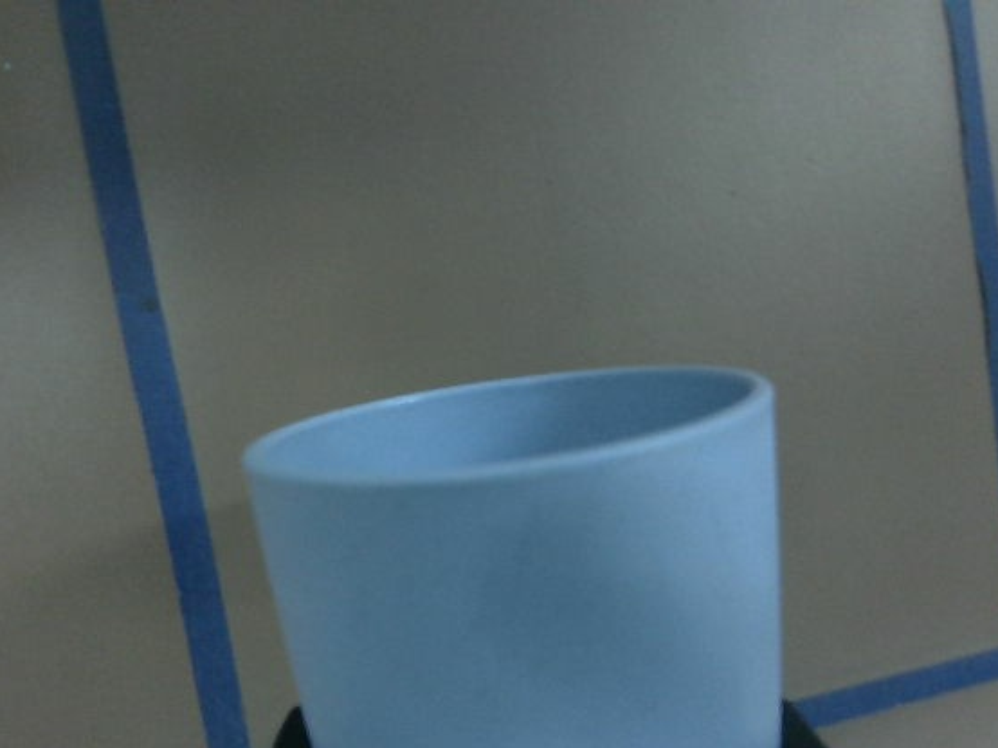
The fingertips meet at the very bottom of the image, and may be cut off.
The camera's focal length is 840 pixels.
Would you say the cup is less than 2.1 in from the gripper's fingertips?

Nope.

